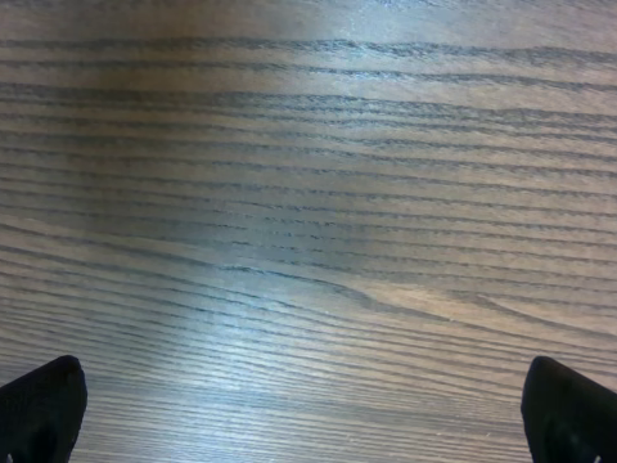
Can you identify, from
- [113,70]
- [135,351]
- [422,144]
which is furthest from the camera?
[135,351]

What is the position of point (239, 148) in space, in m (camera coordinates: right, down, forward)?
(-0.025, -0.030, 0.150)

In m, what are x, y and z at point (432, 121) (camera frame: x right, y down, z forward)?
(0.045, -0.040, 0.153)

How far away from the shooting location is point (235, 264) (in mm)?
169

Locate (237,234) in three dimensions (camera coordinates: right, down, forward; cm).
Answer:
(-2.8, 0.1, 16.3)

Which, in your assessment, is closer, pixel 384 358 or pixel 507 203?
pixel 507 203

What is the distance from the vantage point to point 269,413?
0.21 meters

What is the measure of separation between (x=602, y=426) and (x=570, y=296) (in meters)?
0.14

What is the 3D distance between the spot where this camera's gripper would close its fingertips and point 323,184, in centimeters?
8.2

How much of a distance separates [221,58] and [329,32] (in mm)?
36

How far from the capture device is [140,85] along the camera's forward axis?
137 millimetres

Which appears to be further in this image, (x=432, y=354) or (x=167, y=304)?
(x=432, y=354)

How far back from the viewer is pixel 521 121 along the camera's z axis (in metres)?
0.16

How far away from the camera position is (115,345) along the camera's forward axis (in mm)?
179

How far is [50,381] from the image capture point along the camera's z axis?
0.251 feet

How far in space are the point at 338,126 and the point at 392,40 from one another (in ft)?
0.11

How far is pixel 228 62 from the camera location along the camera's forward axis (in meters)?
0.14

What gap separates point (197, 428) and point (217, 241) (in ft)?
0.34

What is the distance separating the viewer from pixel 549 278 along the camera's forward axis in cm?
18.8

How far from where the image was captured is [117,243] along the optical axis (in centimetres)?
16.0

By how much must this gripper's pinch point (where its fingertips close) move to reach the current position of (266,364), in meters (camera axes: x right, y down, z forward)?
(-0.015, 0.027, 0.097)

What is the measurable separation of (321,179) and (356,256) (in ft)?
0.12

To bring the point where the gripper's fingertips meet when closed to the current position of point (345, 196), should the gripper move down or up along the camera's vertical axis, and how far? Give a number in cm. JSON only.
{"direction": "up", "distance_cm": 4.8}

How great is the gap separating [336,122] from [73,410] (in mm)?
116

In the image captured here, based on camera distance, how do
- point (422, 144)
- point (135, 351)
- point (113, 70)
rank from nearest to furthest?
point (113, 70) → point (422, 144) → point (135, 351)

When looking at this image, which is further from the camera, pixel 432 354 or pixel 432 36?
pixel 432 354

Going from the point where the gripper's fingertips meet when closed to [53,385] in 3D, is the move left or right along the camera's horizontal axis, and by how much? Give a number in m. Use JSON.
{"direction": "left", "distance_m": 0.044}
